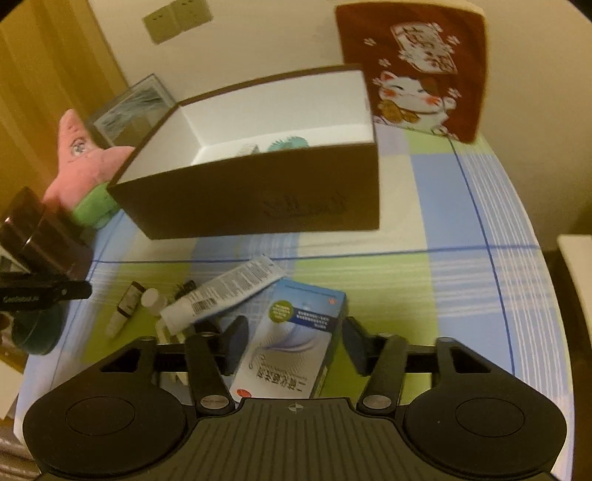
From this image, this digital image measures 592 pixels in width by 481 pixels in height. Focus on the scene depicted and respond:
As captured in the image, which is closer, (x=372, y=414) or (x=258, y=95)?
(x=372, y=414)

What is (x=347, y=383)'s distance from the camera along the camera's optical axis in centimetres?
22.0

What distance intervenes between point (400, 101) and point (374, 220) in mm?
238

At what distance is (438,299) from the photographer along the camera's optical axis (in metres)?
0.24

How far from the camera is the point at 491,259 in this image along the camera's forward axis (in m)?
0.25

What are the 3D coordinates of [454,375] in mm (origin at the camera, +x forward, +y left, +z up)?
(62, -44, -33)

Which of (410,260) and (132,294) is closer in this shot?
(410,260)

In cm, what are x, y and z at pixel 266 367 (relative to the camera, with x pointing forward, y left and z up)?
(20.7, 2.2, -8.8)

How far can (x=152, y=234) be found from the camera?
380 mm

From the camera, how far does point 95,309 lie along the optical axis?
0.34 metres

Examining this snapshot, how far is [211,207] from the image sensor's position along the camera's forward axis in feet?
1.01

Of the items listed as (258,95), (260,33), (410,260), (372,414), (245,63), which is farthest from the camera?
(245,63)

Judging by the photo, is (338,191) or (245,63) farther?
(245,63)

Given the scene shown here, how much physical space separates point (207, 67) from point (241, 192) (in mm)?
482

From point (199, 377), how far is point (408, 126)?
0.47 metres

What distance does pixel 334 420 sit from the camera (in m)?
0.05

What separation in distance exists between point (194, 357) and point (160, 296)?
8.93 inches

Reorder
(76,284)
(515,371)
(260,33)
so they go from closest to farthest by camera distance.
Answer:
(515,371), (76,284), (260,33)

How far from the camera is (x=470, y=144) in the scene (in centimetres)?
35.4

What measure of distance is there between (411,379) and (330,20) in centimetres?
62.6

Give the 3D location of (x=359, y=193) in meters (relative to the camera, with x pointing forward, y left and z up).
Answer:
(0.261, -0.064, 0.061)

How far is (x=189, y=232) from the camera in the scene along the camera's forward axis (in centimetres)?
36.2

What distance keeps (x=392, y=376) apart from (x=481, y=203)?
1.054ft
